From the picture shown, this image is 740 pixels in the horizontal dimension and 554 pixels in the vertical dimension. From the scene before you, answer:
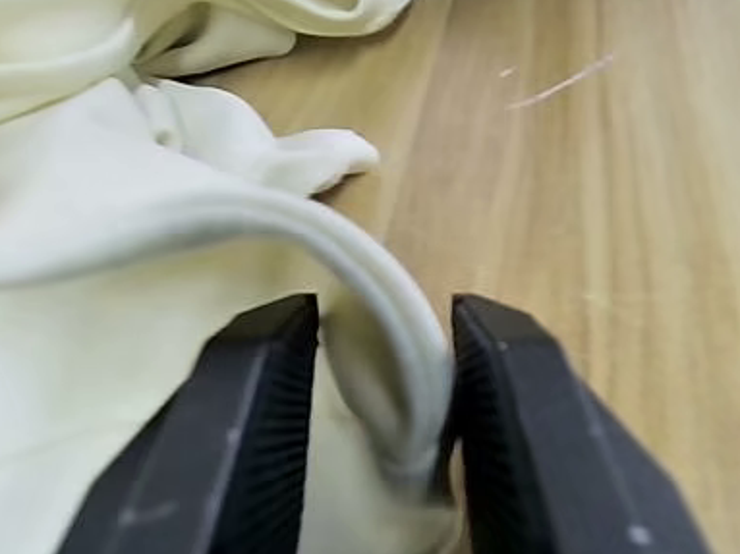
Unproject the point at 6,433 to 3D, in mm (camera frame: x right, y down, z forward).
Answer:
(-71, 31, 118)

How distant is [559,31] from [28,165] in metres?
0.16

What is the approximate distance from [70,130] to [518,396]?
126 mm

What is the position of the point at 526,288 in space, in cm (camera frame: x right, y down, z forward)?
(3.4, 0.2, 12.8)

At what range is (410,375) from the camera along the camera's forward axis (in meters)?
0.08

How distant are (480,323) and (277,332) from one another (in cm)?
2.7

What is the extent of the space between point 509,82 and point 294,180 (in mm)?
79

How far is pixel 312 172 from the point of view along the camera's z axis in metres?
0.14

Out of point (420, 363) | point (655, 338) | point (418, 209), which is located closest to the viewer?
point (420, 363)

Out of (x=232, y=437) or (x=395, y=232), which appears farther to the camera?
(x=395, y=232)

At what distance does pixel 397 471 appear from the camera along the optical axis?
8.6 centimetres

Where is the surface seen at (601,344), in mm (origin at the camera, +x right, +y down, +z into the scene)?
(46, 13, 117)

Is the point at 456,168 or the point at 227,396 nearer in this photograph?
the point at 227,396

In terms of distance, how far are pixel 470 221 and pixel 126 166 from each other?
7.9 centimetres

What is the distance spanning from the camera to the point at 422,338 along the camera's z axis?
83 mm

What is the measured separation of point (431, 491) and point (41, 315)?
0.302 ft

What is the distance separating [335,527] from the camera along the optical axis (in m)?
0.09

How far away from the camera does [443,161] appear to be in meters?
0.16

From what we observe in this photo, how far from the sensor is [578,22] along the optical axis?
18.5cm

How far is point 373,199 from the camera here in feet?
0.50

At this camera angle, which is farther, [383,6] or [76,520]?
[383,6]

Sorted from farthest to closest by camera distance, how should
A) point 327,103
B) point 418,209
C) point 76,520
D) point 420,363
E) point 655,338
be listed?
point 327,103
point 418,209
point 655,338
point 420,363
point 76,520

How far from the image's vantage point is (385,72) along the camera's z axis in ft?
0.62
